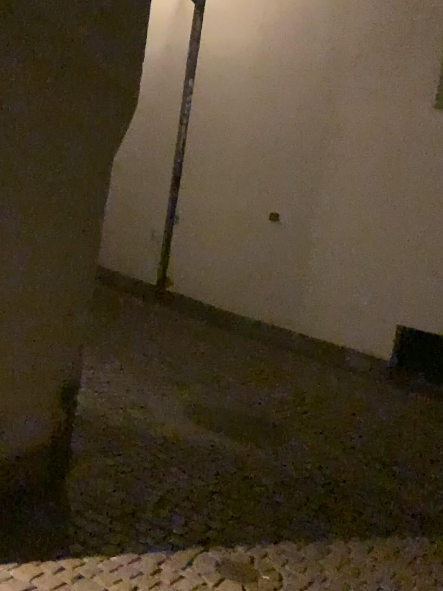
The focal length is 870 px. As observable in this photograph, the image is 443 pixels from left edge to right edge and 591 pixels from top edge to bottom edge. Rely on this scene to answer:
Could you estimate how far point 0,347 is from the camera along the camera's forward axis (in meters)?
3.84

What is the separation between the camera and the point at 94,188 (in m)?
4.22

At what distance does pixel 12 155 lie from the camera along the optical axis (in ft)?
12.0

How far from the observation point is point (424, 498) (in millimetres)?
5030

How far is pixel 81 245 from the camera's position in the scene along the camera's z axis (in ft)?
13.9

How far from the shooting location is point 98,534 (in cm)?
384

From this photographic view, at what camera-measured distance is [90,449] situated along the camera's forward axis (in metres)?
4.82

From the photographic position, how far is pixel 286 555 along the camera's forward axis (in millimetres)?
3999

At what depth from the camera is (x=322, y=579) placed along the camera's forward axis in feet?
12.6
